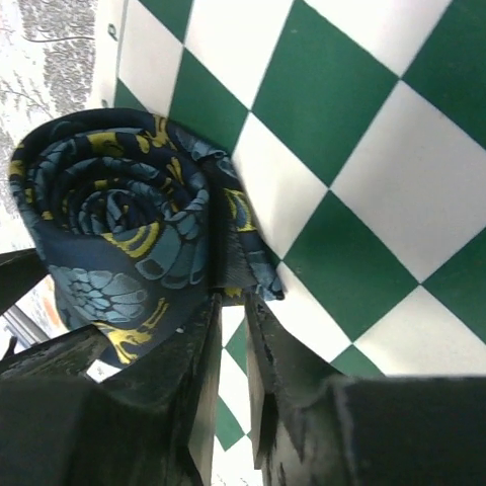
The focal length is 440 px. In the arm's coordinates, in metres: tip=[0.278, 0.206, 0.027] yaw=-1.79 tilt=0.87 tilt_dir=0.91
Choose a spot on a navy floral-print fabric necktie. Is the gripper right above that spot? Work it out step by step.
Navy floral-print fabric necktie: pixel (134, 207)
Going straight down, the gripper lands at: (265, 283)
Gap right in the image: about -0.058 m
Gap up in the image: about 0.016 m
Image right, in the arm's axes = (cos(yaw), sin(yaw)) = (cos(-1.79), sin(-1.79)) = (-0.217, -0.976)
Image up, in the arm's axes = (-sin(yaw), cos(yaw)) = (0.976, -0.217)
Move = gap right * image right + gap up * image up = -0.058 * (-0.217, -0.976) + 0.016 * (0.976, -0.217) = (0.028, 0.053) m
Goal = tip + move = (0.278, 0.206) + (0.028, 0.053) = (0.306, 0.259) m
Length of the move = sqrt(0.028^2 + 0.053^2) = 0.060 m
Lined up (within 0.02 m)? 0.060 >= 0.02, so no
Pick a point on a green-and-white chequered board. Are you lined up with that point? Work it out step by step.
Green-and-white chequered board: pixel (434, 126)
Going straight down, the gripper lands at: (265, 283)
Gap right in the image: about 0.046 m
Gap up in the image: about 0.066 m
Image right, in the arm's axes = (cos(yaw), sin(yaw)) = (cos(-1.79), sin(-1.79)) = (-0.217, -0.976)
Image up, in the arm's axes = (-sin(yaw), cos(yaw)) = (0.976, -0.217)
Move = gap right * image right + gap up * image up = 0.046 * (-0.217, -0.976) + 0.066 * (0.976, -0.217) = (0.054, -0.059) m
Goal = tip + move = (0.278, 0.206) + (0.054, -0.059) = (0.332, 0.147) m
Length of the move = sqrt(0.054^2 + (-0.059)^2) = 0.080 m
Lined up (within 0.02 m)? 0.080 >= 0.02, so no
